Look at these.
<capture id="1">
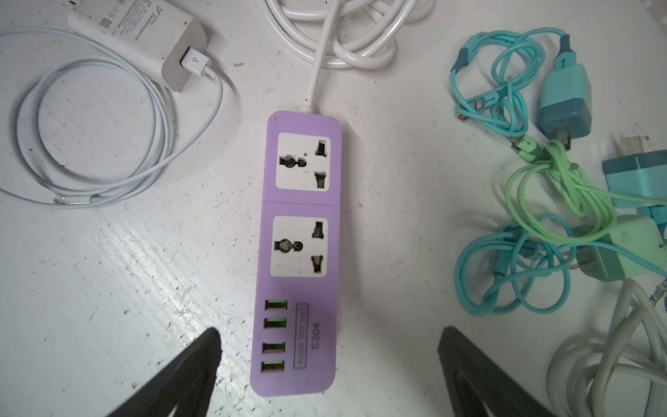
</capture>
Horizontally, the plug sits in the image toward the right.
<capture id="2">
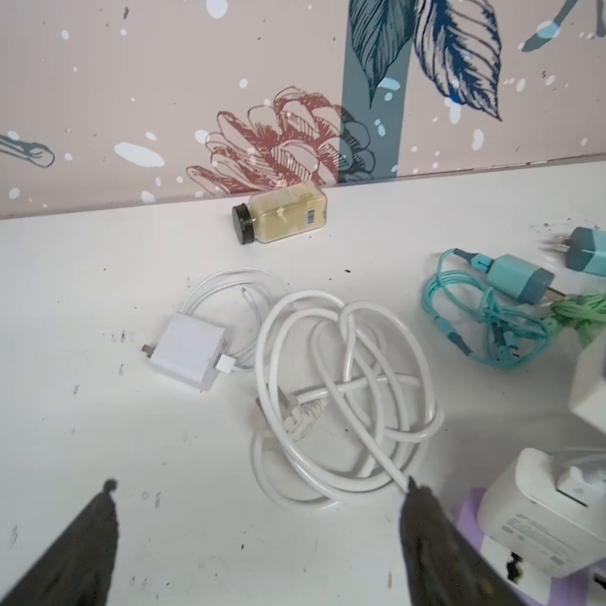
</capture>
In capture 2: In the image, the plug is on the left.
